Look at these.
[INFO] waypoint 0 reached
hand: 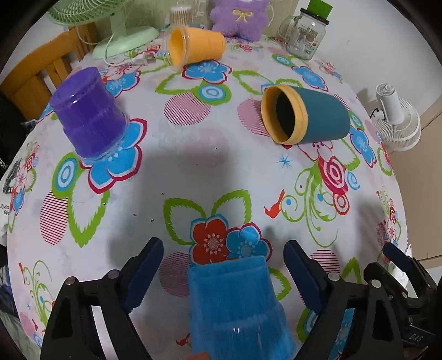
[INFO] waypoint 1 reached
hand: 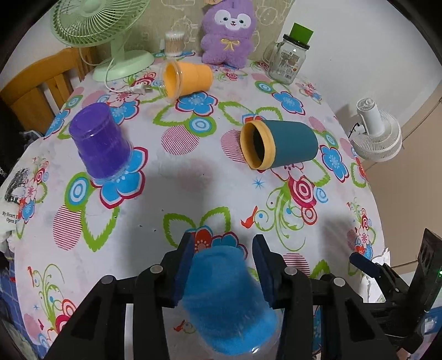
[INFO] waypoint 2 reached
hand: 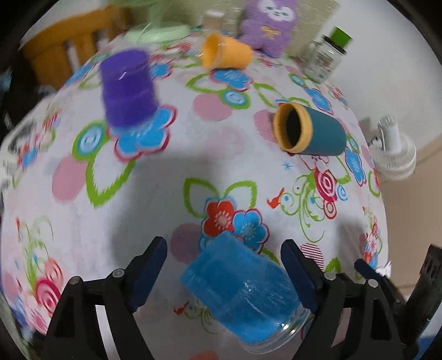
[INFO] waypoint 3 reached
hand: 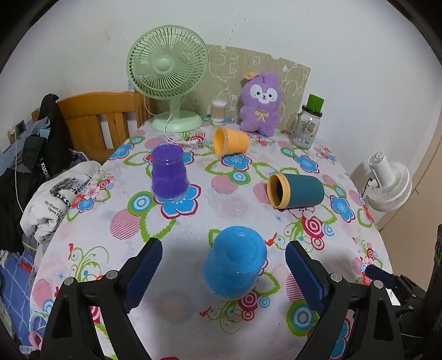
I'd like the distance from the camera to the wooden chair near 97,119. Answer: The wooden chair near 97,119 sits 576 mm from the camera.
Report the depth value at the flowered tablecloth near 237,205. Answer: The camera is separated from the flowered tablecloth near 237,205 by 304 mm.
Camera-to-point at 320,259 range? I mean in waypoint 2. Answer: Along the camera's viewing axis, the point at 320,259 is 174 mm out.
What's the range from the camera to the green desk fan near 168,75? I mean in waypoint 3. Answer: The green desk fan near 168,75 appears at a camera distance of 331 mm.
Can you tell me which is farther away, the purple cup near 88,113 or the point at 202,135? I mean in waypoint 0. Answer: Given the purple cup near 88,113 and the point at 202,135, the farther one from the lens is the point at 202,135.
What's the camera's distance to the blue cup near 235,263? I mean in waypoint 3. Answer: The camera sees the blue cup near 235,263 at a depth of 145 mm.
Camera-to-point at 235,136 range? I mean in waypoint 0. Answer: The depth of the point at 235,136 is 170 mm.
